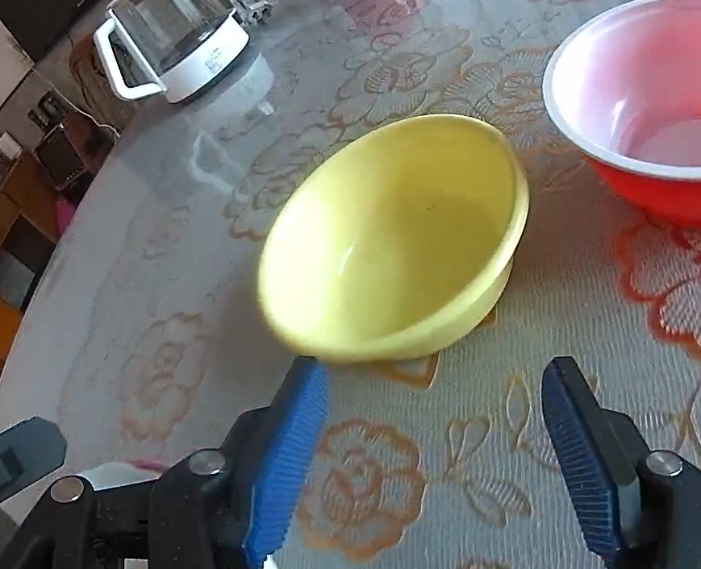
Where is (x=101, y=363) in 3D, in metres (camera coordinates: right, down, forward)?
(-0.186, 0.062, 0.333)

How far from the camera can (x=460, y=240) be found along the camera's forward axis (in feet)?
0.69

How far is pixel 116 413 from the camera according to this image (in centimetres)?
28.8

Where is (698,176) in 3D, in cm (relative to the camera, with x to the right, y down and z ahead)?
(9.3, -2.8, 10.7)

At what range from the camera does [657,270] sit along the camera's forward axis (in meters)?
0.15

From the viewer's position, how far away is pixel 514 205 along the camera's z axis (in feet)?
0.51

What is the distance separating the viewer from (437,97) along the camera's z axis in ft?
0.94

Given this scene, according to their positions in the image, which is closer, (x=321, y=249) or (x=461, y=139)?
(x=461, y=139)

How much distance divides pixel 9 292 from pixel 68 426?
10.084ft

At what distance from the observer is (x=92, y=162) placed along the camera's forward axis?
2262mm

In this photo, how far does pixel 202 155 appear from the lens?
43.7cm

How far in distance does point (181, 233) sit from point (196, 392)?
0.15 metres

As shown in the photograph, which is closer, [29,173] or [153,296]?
[153,296]

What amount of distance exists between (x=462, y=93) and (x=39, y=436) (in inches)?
10.90

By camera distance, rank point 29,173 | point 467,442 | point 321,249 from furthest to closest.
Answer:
point 29,173 → point 321,249 → point 467,442

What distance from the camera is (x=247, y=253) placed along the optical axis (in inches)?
11.84

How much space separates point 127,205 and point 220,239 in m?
0.22

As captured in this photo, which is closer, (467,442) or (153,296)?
(467,442)

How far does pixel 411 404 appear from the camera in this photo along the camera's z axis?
183 mm

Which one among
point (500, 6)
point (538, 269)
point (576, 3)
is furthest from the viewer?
point (500, 6)

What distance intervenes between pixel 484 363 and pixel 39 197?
308.5cm

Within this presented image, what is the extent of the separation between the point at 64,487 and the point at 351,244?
7.01 inches

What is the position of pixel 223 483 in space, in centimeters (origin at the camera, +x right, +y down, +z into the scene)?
(-2.3, 3.5, 8.0)
